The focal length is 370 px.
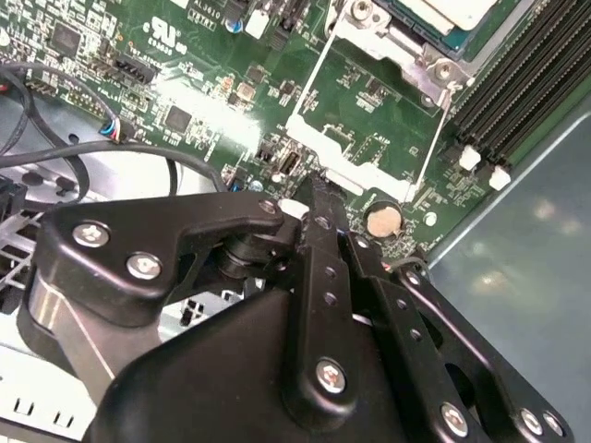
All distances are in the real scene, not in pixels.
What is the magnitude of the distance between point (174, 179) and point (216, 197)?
10.8cm

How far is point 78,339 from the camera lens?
0.064 metres

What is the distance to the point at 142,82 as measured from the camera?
0.568 feet

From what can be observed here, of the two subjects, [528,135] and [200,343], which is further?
[528,135]

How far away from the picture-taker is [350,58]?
167 millimetres

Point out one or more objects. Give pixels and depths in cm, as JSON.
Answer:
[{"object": "cpu cover", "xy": [355, 173], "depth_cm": 14.6}]

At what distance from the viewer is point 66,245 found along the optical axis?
6.4 cm

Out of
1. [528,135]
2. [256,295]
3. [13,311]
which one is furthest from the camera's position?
[528,135]

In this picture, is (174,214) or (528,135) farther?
(528,135)

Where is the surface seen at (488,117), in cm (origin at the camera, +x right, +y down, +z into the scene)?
(9.4, -4.9, 17.6)

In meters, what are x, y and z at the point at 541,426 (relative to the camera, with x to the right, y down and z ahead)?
(0.055, 0.046, 0.080)

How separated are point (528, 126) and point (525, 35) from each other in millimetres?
42

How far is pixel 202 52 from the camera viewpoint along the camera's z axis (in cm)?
16.7

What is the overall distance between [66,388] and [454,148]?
21.2 cm

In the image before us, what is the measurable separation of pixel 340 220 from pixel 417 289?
0.040m

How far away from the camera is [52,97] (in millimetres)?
191

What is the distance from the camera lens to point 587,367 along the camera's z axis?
0.275 meters

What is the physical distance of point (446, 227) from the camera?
21.4 centimetres
